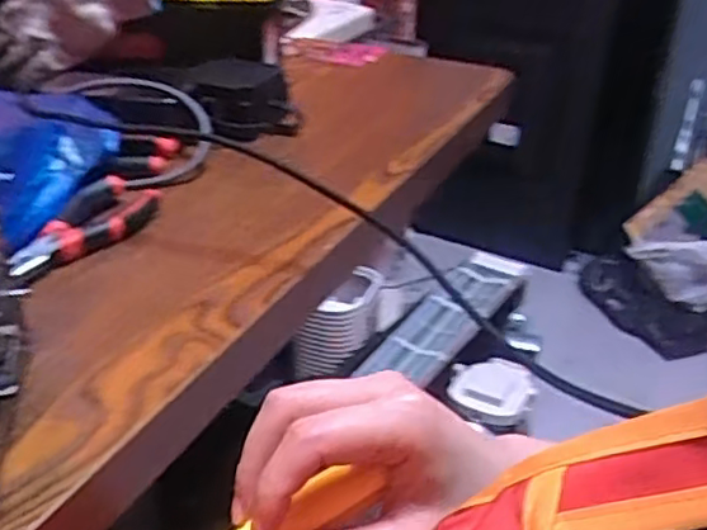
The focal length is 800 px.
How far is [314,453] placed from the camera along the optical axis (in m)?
0.268

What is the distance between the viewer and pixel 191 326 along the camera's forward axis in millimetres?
476

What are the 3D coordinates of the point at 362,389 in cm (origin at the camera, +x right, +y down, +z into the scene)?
(0.3, 4.7, 29.9)

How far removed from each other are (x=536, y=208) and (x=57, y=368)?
59.13 inches

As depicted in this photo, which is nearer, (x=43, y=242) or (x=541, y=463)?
(x=541, y=463)

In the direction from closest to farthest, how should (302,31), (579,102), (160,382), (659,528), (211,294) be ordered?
(659,528) < (160,382) < (211,294) < (302,31) < (579,102)

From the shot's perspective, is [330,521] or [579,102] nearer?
[330,521]

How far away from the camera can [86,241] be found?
54.5 centimetres

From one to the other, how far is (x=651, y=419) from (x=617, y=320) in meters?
1.328

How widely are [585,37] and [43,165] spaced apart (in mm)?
1201

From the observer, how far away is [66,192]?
57.3 centimetres

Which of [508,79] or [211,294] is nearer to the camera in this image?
[211,294]

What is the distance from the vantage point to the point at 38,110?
58.8 cm

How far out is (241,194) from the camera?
24.63 inches

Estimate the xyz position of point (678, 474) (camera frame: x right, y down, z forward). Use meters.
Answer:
(0.089, 0.058, 0.217)

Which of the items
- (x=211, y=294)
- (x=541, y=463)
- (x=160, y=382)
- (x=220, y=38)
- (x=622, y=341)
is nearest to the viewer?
(x=541, y=463)

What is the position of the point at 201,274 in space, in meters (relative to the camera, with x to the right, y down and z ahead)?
(-0.101, 0.006, 0.532)

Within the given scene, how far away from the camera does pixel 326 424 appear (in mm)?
277

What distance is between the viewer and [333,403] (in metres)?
0.288

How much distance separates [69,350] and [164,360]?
5.9 centimetres

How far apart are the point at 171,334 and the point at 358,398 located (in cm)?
21.3

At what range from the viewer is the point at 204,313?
48.9cm

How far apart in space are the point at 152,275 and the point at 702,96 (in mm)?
1272
